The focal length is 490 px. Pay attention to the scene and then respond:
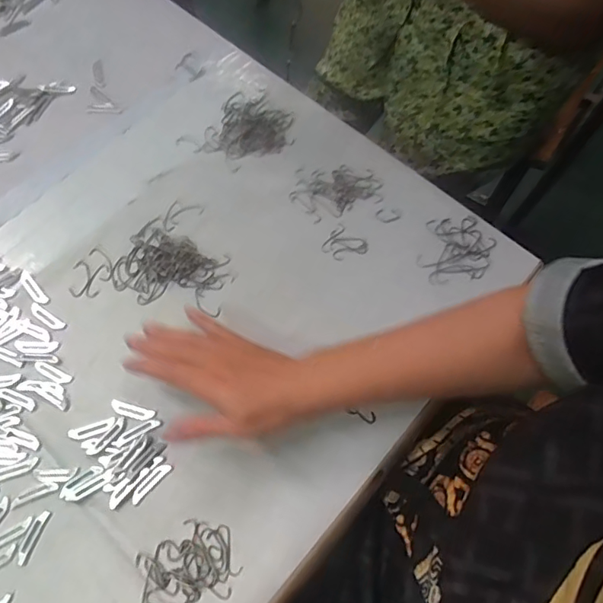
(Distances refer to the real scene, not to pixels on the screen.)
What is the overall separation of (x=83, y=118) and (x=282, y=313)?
34.1cm

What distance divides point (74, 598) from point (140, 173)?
0.406 meters

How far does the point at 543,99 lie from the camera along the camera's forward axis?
64.7cm

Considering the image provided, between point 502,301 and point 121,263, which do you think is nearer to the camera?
point 502,301

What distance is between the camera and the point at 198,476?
0.426 meters

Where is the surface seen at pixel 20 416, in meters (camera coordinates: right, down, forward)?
(-0.254, 0.103, 0.441)

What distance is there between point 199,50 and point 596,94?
0.983 meters

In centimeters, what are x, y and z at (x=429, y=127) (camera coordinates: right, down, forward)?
(18.5, -25.1, 70.7)

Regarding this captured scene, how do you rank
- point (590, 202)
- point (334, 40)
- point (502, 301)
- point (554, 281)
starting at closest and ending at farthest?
point (554, 281), point (502, 301), point (334, 40), point (590, 202)

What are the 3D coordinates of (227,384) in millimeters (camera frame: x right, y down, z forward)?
(-59, 65, 388)

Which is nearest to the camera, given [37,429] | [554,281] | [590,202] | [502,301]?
[554,281]

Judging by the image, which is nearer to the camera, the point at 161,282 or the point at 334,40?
the point at 161,282

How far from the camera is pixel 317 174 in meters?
0.544

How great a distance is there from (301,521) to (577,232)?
1442mm

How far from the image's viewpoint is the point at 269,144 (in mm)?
560

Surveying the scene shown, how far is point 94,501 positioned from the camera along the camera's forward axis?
41.6 centimetres

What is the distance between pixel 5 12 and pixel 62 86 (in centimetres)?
15.3

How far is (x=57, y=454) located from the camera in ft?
1.410

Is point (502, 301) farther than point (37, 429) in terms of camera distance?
No

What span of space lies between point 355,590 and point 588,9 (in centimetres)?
65.1

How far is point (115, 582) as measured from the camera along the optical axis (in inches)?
15.51

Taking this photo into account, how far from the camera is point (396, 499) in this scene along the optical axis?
0.459 metres

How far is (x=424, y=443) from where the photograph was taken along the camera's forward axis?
49.4 centimetres
